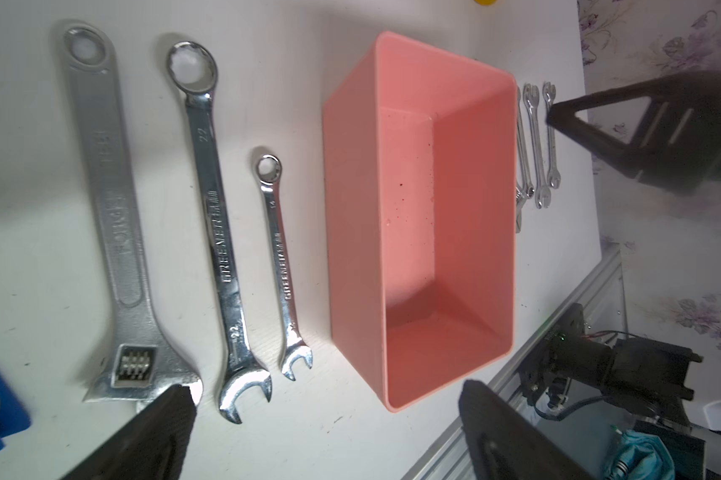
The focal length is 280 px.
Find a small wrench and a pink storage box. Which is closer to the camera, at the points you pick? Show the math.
Small wrench: pixel (267, 162), depth: about 22.1 cm
Pink storage box: pixel (419, 117), depth: about 29.4 cm
Compare the depths: 22.1 < 29.4
Closer to the camera: small wrench
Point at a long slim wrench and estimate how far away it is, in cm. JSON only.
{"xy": [189, 63], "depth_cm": 19.0}
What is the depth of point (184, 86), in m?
0.187
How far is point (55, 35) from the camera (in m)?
0.159
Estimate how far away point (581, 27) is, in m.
0.547
